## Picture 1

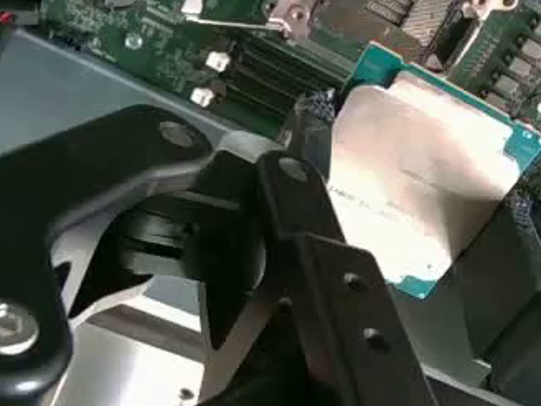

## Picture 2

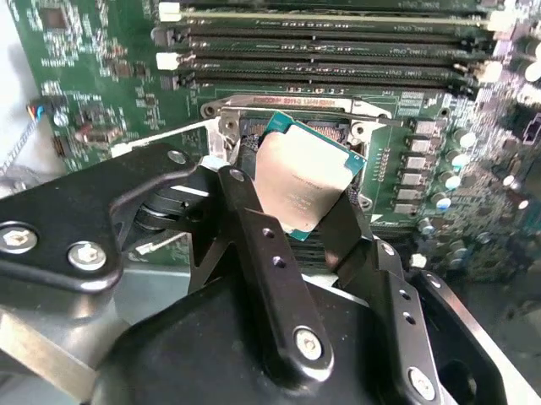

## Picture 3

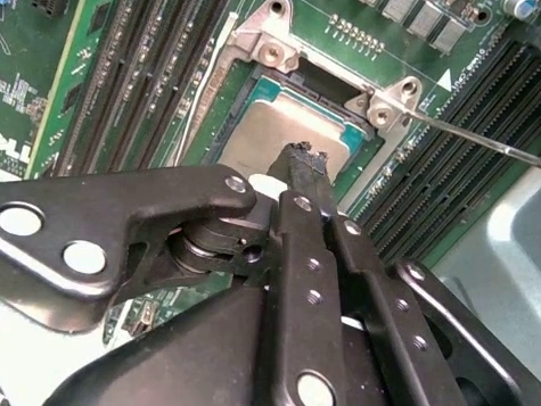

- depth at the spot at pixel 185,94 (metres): 0.164
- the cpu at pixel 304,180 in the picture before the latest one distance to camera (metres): 0.146
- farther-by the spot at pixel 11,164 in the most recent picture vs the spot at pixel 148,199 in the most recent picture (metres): 0.093
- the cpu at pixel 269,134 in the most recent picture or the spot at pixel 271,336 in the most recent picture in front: spot at pixel 271,336 in the most recent picture
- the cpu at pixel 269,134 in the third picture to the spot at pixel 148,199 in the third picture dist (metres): 0.084
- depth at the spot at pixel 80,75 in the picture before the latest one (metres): 0.177
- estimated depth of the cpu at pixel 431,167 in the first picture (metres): 0.149
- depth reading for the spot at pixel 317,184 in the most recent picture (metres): 0.140
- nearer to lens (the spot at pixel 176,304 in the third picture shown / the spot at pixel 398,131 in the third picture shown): spot at pixel 398,131 in the third picture shown
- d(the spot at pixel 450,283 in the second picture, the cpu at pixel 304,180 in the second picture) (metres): 0.164
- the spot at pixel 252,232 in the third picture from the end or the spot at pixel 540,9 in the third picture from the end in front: spot at pixel 252,232 in the third picture from the end
